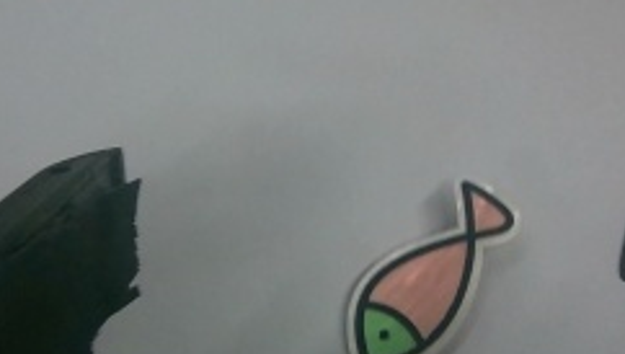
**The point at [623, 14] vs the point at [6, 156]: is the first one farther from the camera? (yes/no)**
yes

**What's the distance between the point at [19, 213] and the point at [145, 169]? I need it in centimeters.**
about 8.0 cm

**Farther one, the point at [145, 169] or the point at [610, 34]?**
the point at [610, 34]

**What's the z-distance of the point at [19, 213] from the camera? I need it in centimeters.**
about 7.3 cm

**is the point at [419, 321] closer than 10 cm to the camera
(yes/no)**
no

